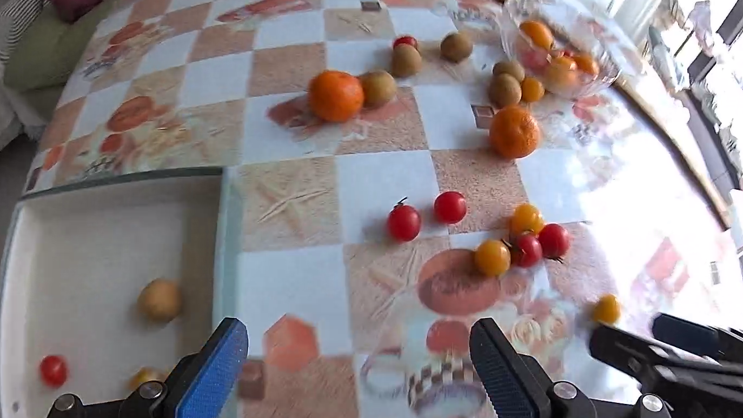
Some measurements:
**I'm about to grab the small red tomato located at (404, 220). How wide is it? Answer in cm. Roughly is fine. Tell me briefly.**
Somewhere near 2cm.

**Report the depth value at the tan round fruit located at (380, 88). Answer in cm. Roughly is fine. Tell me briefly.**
22cm.

